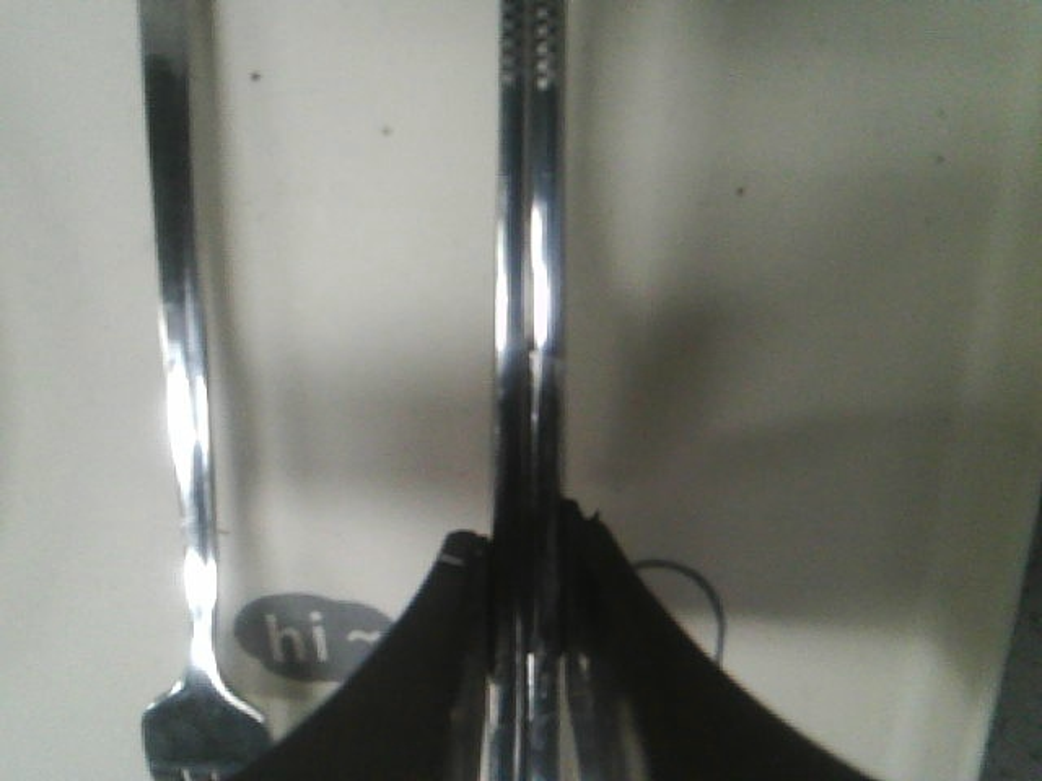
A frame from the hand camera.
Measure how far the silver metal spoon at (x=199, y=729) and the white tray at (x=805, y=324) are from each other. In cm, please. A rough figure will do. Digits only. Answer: 12
